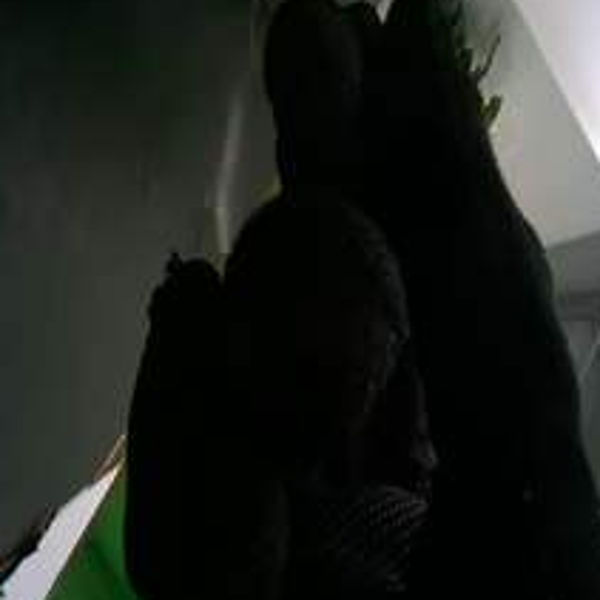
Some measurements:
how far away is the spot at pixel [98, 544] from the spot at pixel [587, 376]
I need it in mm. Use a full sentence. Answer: The Euclidean distance from the spot at pixel [587, 376] to the spot at pixel [98, 544] measures 4031mm.
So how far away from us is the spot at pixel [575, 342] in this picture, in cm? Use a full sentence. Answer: Relative to the camera, the spot at pixel [575, 342] sits at a depth of 329.0cm.
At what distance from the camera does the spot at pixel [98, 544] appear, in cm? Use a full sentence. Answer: The spot at pixel [98, 544] appears at a camera distance of 133.1cm.
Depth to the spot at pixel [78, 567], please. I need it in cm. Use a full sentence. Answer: The camera is separated from the spot at pixel [78, 567] by 130.6cm.
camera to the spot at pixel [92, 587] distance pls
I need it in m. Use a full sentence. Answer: The range from the camera to the spot at pixel [92, 587] is 1.313m.
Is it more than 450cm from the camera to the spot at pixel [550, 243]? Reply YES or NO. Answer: NO.
